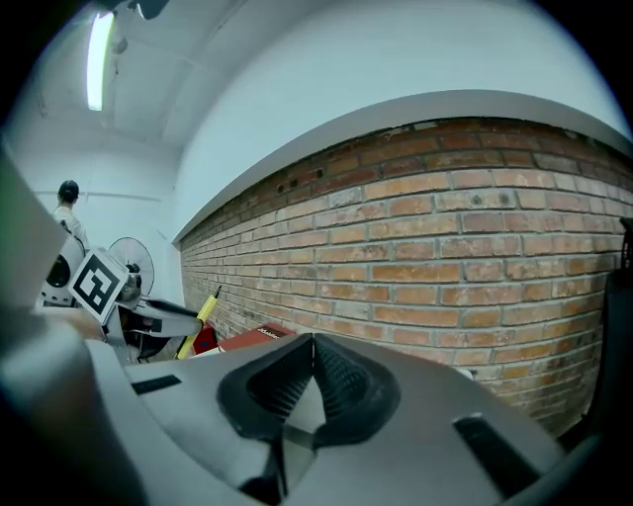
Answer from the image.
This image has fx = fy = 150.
(1) the camera and pixel 237,312 more than 21 inches apart? (Y/N)
Solution: Y
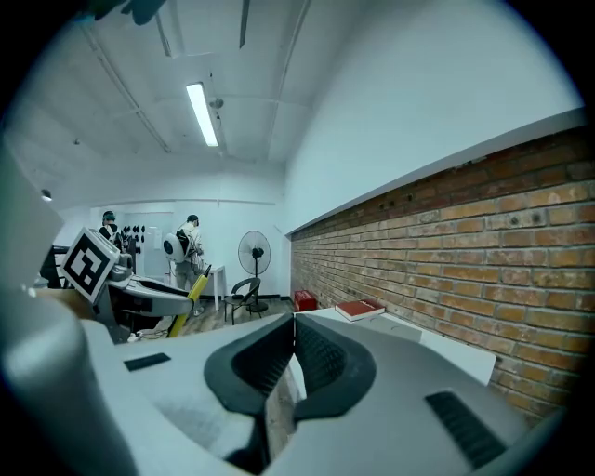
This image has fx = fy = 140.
(2) the camera and pixel 200,168 more than 60 inches apart? (Y/N)
Solution: Y
